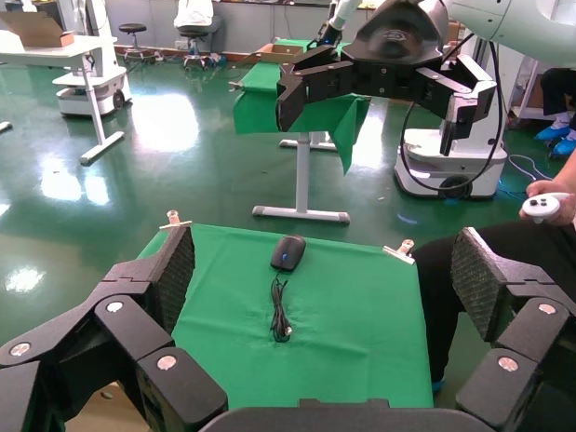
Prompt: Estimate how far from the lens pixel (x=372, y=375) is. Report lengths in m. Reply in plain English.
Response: It's roughly 0.66 m from the lens.

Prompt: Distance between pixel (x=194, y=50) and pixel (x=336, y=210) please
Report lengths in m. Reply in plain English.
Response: Looks like 3.86 m.

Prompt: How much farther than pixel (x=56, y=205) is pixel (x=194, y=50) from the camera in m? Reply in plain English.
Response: Pixel (x=194, y=50) sits 2.77 m further back.

